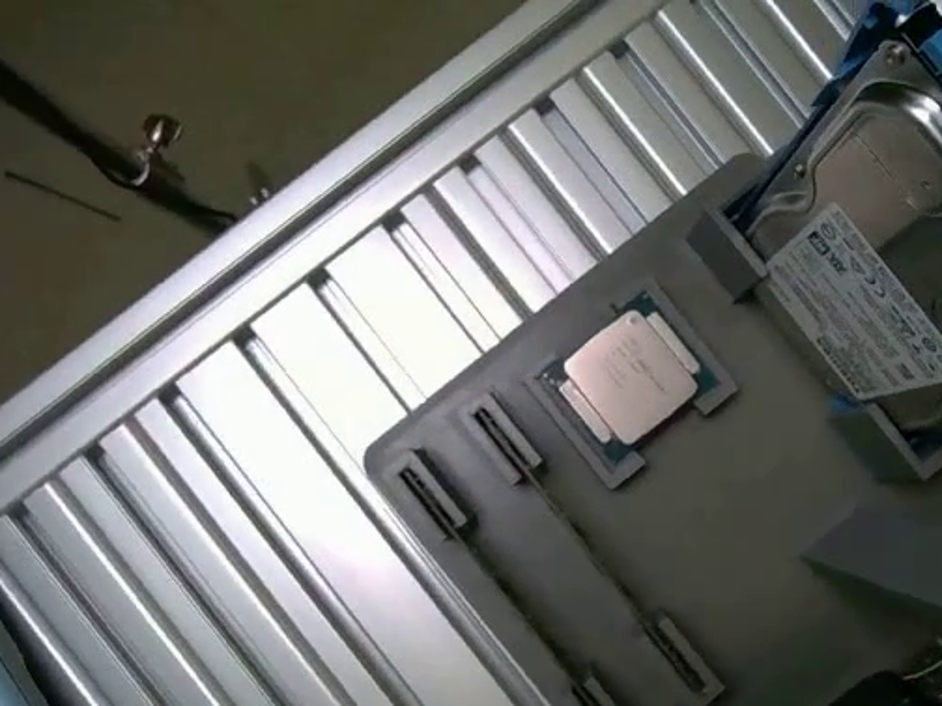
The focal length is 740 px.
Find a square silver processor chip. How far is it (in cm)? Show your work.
Pixel: (632, 372)
Edge pixels: (581, 416), (678, 340)
Apparent span = √((678 − 581)² + (416 − 340)²) = 123 px
Actual span ≈ 4.8 cm
Distance from the camera = focal length × actual span ÷ apparent span = 740 × 4.8 ÷ 123 = 28.9 cm
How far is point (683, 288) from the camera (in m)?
0.301
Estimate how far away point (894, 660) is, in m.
0.297
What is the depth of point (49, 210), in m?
1.159
